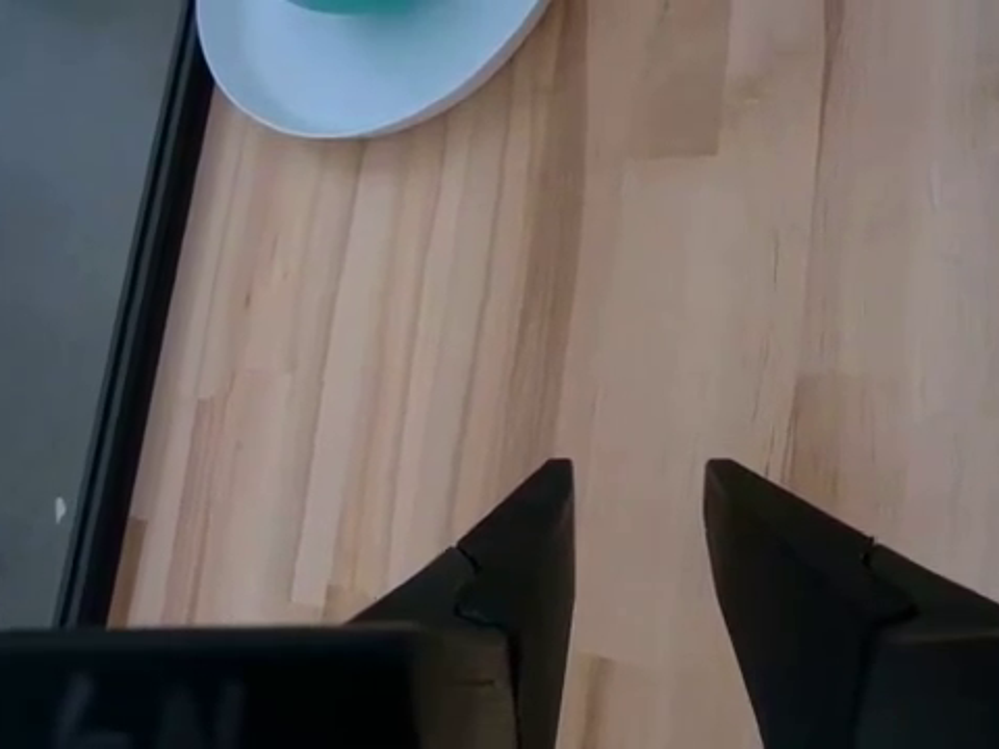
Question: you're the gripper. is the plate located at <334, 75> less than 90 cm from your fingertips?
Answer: yes

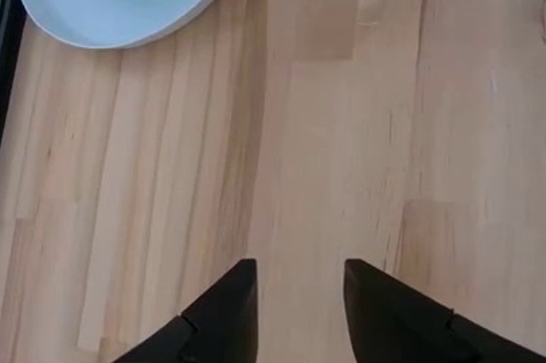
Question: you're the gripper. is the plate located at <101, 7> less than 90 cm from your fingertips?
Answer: yes

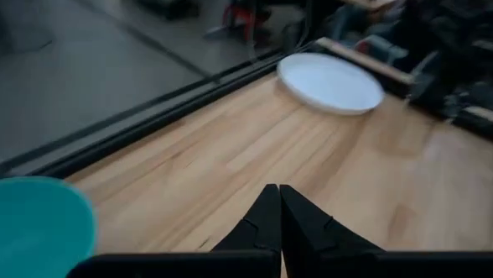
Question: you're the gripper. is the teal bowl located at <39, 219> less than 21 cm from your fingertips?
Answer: no

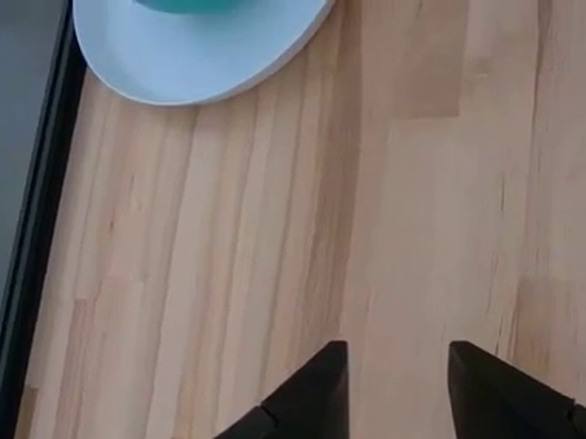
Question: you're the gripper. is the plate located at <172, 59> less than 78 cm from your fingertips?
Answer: yes

